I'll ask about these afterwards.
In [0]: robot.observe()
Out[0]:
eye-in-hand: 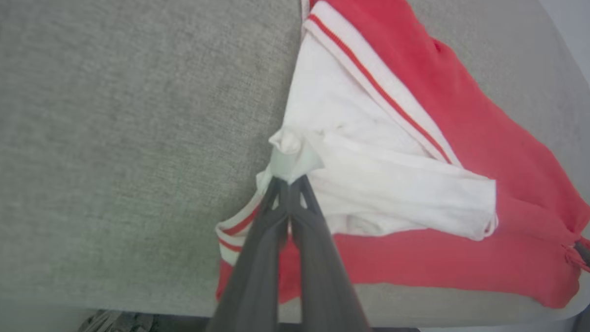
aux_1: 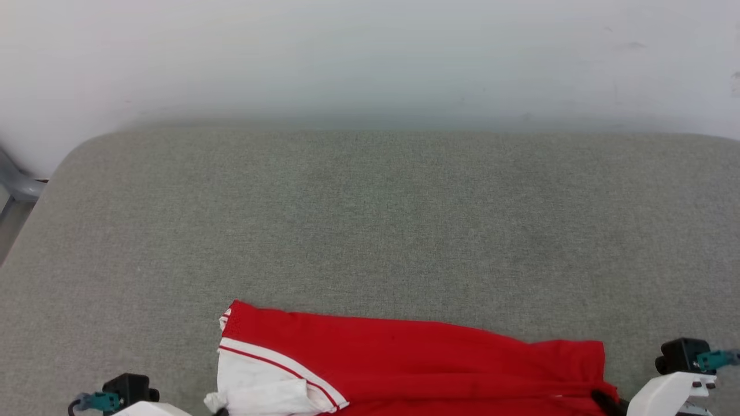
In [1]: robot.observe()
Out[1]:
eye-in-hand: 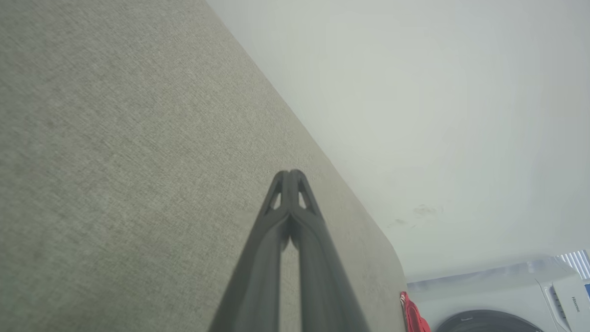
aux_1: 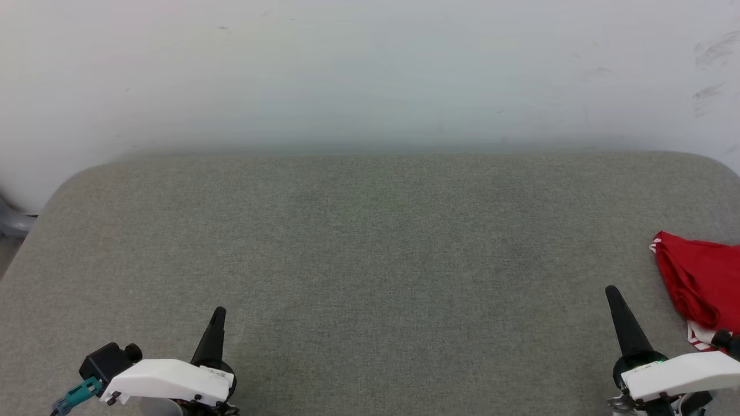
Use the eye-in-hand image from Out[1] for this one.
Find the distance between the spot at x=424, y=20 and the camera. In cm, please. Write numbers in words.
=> Forty-eight centimetres.
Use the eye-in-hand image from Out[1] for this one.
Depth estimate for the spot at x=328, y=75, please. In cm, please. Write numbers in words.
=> Fifty-eight centimetres.
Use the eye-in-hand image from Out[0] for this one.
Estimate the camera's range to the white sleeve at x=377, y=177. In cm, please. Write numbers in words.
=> Thirteen centimetres.
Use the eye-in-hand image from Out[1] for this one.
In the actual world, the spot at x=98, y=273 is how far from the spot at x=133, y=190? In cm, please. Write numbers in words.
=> Five centimetres.
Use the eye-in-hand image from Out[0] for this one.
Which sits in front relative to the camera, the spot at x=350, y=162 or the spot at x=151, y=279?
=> The spot at x=151, y=279.
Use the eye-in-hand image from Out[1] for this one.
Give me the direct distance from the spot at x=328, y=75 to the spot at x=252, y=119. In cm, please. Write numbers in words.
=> Thirty-four centimetres.
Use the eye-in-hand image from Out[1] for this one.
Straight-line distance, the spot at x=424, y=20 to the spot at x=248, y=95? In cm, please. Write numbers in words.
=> Forty-two centimetres.
